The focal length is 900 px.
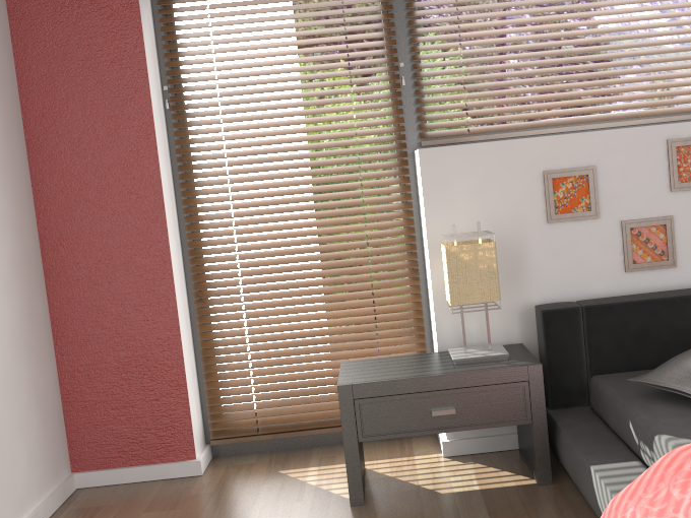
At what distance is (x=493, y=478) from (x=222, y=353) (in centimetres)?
126

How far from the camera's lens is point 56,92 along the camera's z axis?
3534 mm

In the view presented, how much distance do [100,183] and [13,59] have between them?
0.57 metres

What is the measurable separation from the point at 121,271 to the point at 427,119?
53.6 inches

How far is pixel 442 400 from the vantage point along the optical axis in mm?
3053

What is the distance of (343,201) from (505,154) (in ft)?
2.34

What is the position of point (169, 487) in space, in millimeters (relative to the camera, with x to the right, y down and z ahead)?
(-681, 885, 3535)

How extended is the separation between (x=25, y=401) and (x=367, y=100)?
1.73 metres

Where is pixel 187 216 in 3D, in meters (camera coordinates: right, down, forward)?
(-0.65, -0.17, 3.75)

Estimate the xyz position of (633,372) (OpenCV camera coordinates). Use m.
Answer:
(1.05, 0.41, 3.23)

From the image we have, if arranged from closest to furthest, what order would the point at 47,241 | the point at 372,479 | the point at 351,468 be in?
the point at 351,468
the point at 372,479
the point at 47,241

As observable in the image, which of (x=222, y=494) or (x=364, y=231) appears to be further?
(x=364, y=231)

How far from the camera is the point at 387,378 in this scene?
121 inches

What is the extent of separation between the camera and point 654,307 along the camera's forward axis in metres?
3.25

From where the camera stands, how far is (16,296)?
331cm

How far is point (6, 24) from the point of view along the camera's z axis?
3.49 m

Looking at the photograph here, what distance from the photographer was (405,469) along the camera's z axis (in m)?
3.40

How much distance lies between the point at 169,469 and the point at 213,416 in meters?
0.30

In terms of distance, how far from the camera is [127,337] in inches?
142

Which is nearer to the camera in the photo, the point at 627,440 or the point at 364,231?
the point at 627,440

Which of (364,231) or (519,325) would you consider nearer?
(519,325)

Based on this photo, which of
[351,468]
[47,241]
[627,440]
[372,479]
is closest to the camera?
[627,440]

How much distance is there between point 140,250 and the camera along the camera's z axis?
3.58m
